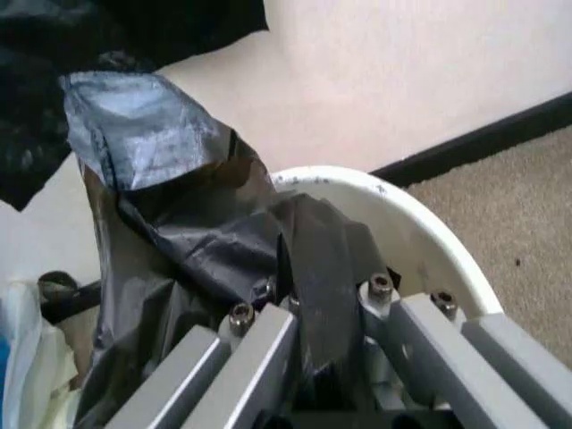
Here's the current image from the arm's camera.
deeper of pixel (464, 113) and pixel (69, 268)	pixel (69, 268)
deeper of pixel (495, 126) and pixel (406, 33)	pixel (495, 126)
deeper of pixel (36, 411) and pixel (232, 118)	pixel (36, 411)
